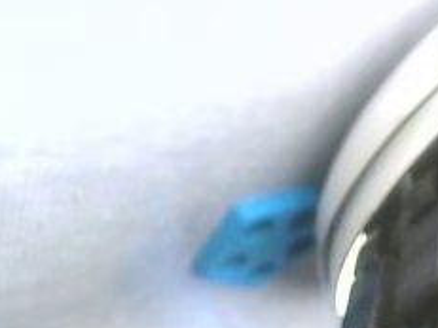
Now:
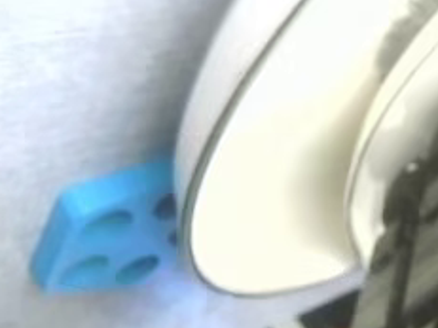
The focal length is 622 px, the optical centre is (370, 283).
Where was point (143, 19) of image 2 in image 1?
[319, 91]
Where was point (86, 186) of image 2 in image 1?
[254, 199]
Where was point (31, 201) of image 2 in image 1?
[217, 207]
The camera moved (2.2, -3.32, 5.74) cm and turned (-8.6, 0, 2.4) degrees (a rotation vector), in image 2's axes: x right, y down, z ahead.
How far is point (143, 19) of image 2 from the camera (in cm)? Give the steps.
In image 1: (319, 91)
Lens distortion: small
Corrected for the turn = (319, 91) rotated by (8.6, 0, -2.4) degrees = (305, -15)
Shift in x = 305 − 143 = 162 px
Pixels from centre = 305 − 370 = -65 px
Depth = (focal length × move right − pixels from centre × move ahead) / shift = (622 × 2.2 − (-65) × 5.74) / 162 = (1368.4 − (-373.1)) / 162 = 1741.5 / 162 = 10.8 cm
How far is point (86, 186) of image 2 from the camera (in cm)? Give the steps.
In image 1: (254, 199)
Lens distortion: small
Corrected for the turn = (254, 199) rotated by (8.6, 0, -2.4) degrees = (245, 106)
Shift in x = 245 − 86 = 159 px
Pixels from centre = 245 − 370 = -125 px
Depth = (focal length × move right − pixels from centre × move ahead) / shift = (622 × 2.2 − (-125) × 5.74) / 159 = (1368.4 − (-717.5)) / 159 = 2085.9 / 159 = 13.1 cm
